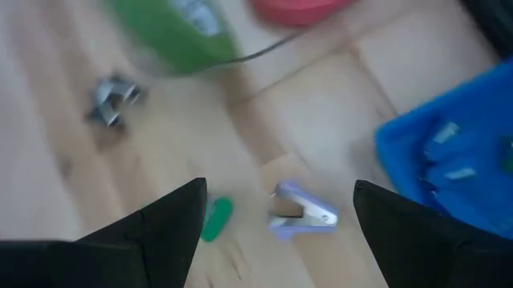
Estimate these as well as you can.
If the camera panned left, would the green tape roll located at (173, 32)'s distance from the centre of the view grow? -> no
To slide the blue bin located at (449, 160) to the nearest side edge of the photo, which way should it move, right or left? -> right
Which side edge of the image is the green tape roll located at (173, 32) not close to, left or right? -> right
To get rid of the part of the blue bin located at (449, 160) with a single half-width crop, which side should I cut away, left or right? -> right
